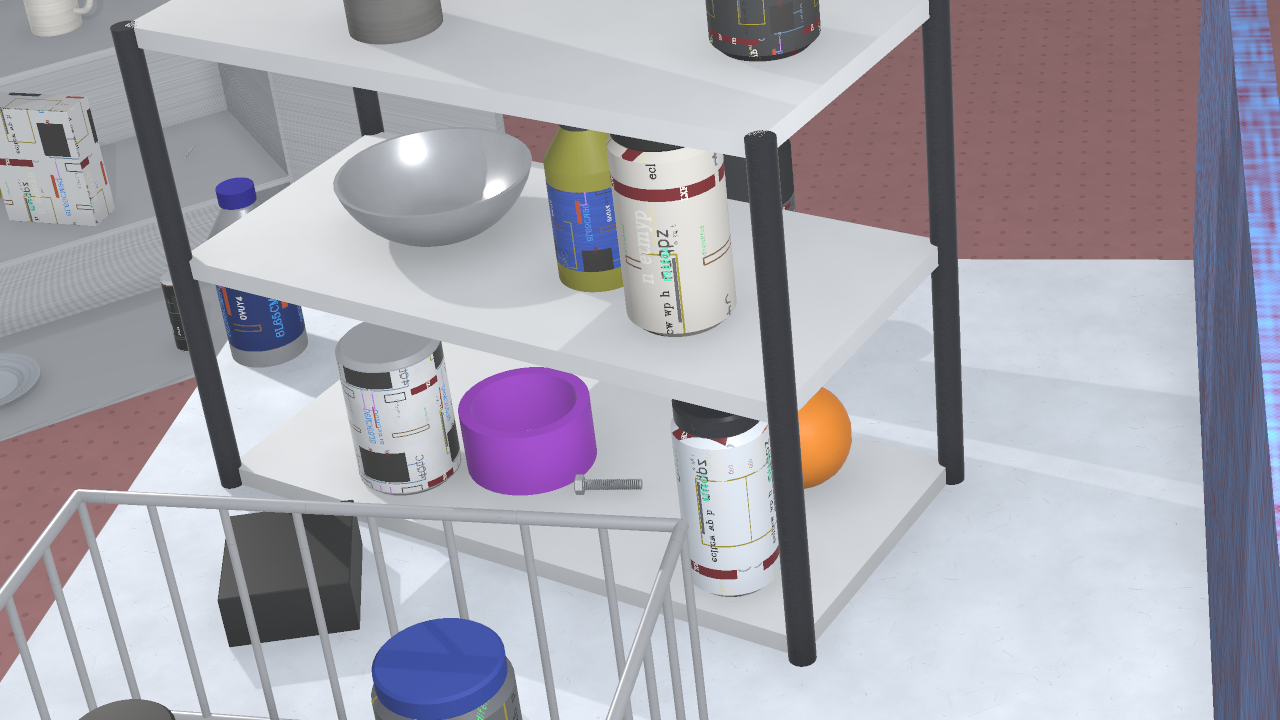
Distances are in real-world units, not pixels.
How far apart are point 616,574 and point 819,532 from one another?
0.139m

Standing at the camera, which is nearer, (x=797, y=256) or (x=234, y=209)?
(x=797, y=256)

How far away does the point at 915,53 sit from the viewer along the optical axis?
4380 millimetres

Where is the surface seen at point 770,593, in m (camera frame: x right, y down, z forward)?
(0.084, 0.151, 1.413)

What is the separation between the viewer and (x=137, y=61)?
1436 mm

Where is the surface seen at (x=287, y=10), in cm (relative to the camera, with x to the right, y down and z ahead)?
(-22.9, -22.7, 142.4)

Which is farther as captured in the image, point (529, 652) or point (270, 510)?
point (529, 652)

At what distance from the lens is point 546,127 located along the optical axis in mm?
4259

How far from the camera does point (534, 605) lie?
4.144 ft

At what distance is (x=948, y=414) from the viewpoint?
4.888 feet

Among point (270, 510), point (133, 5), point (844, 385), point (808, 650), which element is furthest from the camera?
point (133, 5)

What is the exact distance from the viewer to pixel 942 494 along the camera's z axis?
59.51 inches

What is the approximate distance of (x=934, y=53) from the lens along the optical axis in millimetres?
1353

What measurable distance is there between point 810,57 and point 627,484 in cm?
37.7

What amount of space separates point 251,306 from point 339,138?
1699 mm

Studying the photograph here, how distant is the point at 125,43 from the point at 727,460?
479mm

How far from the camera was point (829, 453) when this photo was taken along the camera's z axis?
147.3 cm
